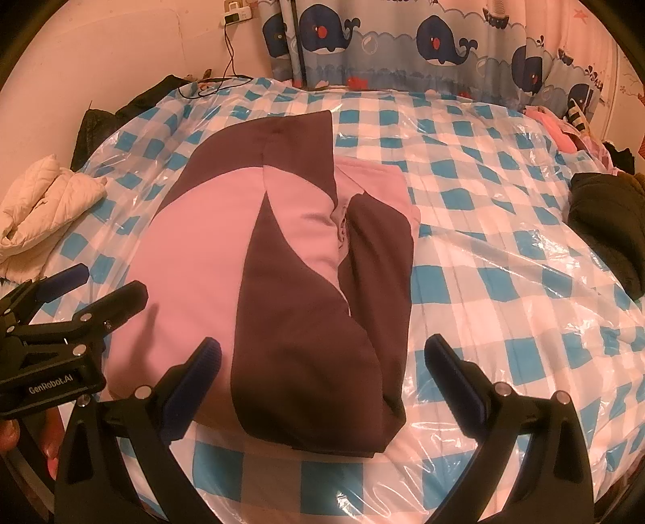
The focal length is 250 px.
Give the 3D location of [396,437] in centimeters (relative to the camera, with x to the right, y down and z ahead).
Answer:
(6.8, 15.5, 18.5)

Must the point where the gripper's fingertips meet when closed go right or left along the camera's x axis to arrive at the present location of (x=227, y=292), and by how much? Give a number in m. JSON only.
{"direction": "left", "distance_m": 0.064}

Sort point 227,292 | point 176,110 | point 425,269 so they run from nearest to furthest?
point 227,292, point 425,269, point 176,110

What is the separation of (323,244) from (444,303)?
177 millimetres

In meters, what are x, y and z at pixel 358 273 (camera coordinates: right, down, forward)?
(0.027, 0.002, 0.192)

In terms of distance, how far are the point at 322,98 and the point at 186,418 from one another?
0.828 m

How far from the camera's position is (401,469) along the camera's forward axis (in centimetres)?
16.3

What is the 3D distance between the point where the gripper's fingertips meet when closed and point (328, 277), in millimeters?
51

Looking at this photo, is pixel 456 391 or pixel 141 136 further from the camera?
pixel 141 136

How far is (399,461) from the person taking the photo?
169mm

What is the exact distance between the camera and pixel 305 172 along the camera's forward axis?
0.201 metres

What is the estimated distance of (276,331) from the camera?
0.454ft

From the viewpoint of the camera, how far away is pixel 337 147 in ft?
1.793

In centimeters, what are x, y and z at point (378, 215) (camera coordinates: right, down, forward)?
(5.2, -5.1, 22.6)

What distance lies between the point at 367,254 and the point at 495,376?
0.640 feet

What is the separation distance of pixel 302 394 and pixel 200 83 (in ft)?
3.997

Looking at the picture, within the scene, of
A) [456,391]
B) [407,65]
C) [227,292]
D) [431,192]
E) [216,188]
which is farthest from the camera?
[407,65]

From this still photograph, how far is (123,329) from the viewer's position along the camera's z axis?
148mm

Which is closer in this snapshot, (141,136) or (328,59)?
(141,136)

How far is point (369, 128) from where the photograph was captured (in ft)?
1.897

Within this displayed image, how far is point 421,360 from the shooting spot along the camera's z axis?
0.232 metres

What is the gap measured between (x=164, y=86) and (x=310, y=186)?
82.9 centimetres

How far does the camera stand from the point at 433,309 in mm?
267

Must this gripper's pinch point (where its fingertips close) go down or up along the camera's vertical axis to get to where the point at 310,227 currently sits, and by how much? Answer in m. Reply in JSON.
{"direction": "up", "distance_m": 0.069}

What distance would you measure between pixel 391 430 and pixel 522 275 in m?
0.311

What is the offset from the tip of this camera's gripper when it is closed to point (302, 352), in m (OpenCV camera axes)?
(-0.013, 0.008, 0.001)

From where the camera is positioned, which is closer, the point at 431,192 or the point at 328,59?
the point at 431,192
